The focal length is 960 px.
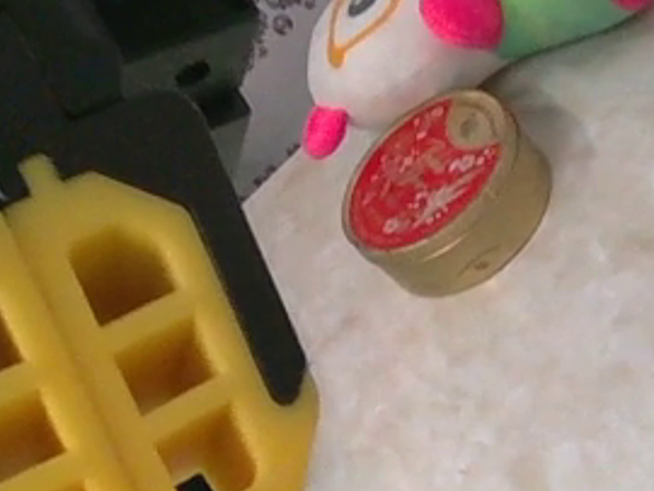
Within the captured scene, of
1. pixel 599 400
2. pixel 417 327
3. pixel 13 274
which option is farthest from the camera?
pixel 417 327

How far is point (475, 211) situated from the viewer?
0.434 metres

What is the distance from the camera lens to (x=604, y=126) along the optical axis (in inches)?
18.22

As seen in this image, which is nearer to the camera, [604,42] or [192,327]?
[192,327]

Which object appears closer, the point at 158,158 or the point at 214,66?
the point at 158,158

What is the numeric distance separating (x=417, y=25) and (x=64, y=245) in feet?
1.290

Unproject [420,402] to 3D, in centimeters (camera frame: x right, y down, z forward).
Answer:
(4.2, 7.3, 43.8)

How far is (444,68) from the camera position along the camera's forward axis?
0.487m

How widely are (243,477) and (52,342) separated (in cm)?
2.9

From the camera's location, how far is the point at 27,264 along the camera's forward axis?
0.102 metres

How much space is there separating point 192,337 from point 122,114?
0.088ft

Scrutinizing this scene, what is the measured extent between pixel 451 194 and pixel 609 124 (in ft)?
0.279

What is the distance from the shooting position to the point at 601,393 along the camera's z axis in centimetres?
37.5

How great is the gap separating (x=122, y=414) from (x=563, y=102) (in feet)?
1.388

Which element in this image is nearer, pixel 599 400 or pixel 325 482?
pixel 599 400

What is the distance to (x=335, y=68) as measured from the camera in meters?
0.503

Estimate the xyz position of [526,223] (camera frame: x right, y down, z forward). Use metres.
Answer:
(0.092, -0.009, 0.450)

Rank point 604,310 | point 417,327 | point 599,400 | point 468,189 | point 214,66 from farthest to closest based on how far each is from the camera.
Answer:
point 417,327, point 468,189, point 604,310, point 599,400, point 214,66

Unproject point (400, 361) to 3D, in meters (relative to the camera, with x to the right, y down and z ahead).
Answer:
(0.035, 0.057, 0.463)

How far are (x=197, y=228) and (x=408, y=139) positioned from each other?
0.390 m

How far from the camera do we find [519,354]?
0.415m

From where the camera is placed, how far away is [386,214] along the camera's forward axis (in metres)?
0.469

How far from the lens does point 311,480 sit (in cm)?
45.5
